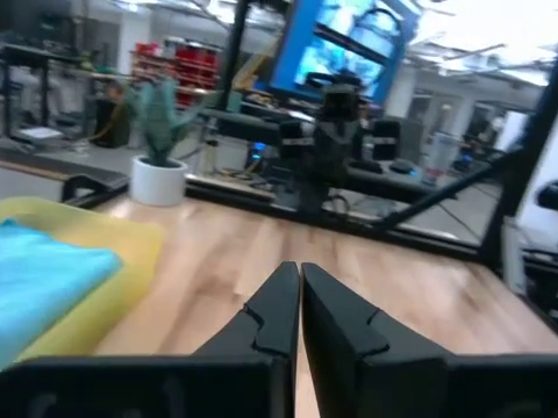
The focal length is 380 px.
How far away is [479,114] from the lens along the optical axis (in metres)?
3.047

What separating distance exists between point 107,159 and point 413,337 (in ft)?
10.940

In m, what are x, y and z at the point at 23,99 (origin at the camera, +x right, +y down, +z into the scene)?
(-2.338, -1.007, 3.336)

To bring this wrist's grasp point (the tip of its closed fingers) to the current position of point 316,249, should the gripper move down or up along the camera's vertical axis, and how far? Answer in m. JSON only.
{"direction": "down", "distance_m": 0.033}

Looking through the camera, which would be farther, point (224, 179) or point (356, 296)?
point (224, 179)

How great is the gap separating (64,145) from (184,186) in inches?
122.75

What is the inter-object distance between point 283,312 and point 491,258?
0.638 m

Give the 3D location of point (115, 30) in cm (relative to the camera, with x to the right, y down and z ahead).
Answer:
(-158.8, -173.3, 358.5)

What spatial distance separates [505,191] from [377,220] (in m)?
0.256

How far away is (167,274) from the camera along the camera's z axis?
0.376 meters

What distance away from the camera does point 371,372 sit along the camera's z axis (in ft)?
0.177

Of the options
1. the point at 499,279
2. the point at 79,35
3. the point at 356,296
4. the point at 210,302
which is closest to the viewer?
the point at 356,296

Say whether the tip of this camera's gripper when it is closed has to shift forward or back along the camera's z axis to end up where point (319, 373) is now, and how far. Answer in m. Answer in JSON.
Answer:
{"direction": "back", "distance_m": 0.028}

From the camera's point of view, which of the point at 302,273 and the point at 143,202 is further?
the point at 143,202

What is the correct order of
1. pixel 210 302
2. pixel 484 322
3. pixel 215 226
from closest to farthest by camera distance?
pixel 210 302, pixel 484 322, pixel 215 226

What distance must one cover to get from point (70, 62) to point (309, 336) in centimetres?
396.6

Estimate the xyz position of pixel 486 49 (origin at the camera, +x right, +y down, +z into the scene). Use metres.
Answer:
(1.572, -1.213, 2.903)

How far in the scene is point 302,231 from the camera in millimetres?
542

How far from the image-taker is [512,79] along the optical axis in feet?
9.624

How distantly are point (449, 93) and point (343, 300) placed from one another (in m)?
3.405

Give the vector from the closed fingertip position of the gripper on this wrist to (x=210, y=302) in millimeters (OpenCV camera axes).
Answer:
(-70, 68, 241)

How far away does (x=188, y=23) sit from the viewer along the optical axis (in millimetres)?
3448

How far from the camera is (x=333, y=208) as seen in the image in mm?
645

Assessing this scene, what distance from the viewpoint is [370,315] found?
0.236 feet

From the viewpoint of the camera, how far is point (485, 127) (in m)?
3.041

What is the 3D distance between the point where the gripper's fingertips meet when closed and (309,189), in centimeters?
53.5

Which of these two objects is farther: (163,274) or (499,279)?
(499,279)
